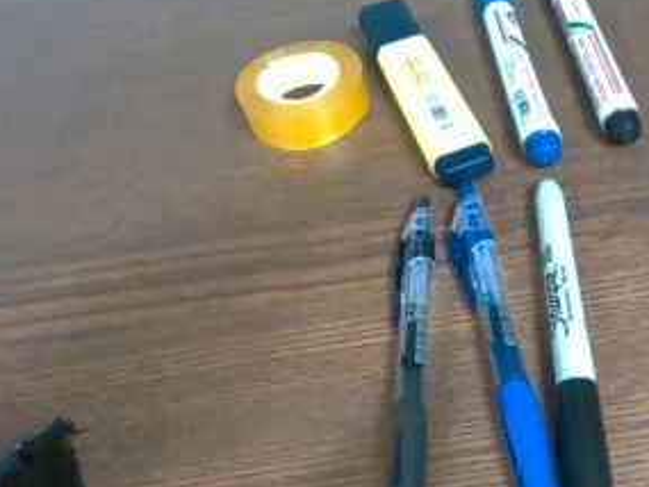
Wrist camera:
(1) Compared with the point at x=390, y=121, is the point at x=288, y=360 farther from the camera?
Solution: Nope
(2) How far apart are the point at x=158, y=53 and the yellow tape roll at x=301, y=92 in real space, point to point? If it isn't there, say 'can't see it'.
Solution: 10.6cm
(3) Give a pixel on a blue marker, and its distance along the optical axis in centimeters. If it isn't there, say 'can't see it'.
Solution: x=518, y=62, 30.7cm
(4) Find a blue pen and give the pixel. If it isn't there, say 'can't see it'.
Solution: x=506, y=388
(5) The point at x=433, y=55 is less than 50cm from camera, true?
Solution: Yep
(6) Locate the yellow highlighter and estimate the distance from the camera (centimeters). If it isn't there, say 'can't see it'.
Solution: x=424, y=92, 30.8cm
